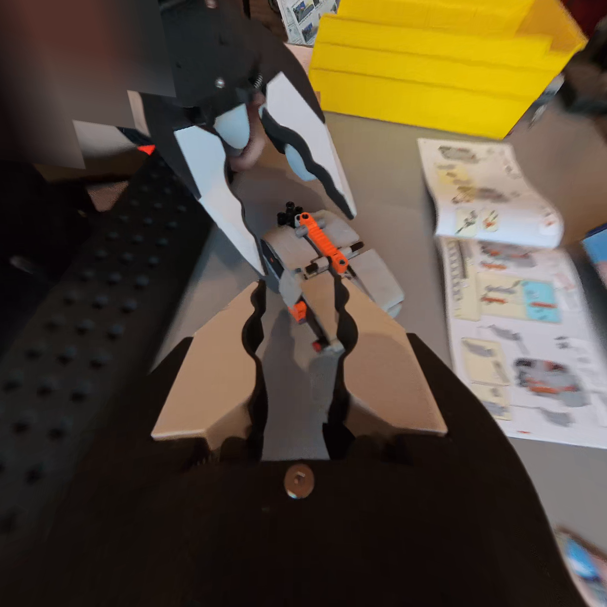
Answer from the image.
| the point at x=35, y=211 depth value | 0.230 m. |
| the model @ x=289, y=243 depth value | 0.188 m. |
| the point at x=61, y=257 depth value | 0.243 m. |
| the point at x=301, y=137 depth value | 0.172 m. |
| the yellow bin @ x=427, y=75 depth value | 0.315 m. |
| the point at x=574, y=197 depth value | 0.308 m. |
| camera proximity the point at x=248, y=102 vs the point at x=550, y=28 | The point at x=248, y=102. |
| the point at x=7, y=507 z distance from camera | 0.138 m. |
